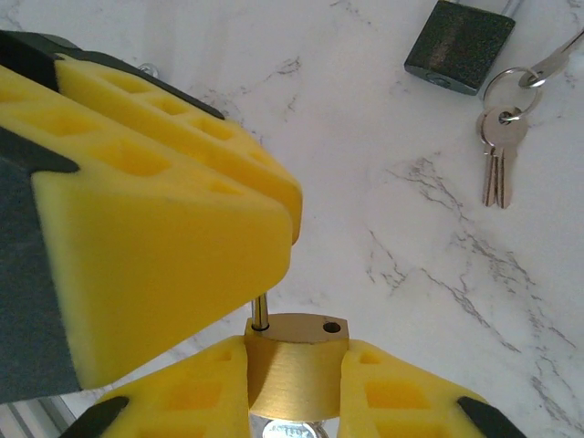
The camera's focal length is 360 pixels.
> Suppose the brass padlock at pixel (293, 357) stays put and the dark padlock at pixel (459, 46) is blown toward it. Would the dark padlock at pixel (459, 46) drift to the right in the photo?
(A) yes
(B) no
B
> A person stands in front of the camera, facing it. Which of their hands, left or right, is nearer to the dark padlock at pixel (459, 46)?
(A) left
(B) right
A
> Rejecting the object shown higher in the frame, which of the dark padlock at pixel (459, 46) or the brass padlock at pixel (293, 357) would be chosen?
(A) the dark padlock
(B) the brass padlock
B
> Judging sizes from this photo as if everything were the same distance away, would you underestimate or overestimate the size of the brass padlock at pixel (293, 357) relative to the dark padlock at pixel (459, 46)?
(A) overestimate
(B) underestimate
A
